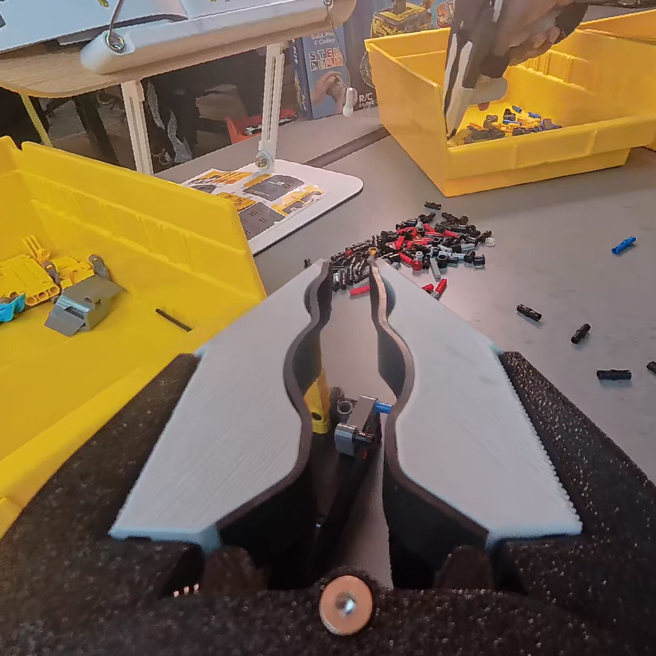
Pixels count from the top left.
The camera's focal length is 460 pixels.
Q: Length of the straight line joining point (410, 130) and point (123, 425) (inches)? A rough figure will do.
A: 18 inches
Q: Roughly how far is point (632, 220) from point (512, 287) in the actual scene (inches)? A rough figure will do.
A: 6 inches
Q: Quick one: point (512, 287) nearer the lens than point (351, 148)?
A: yep
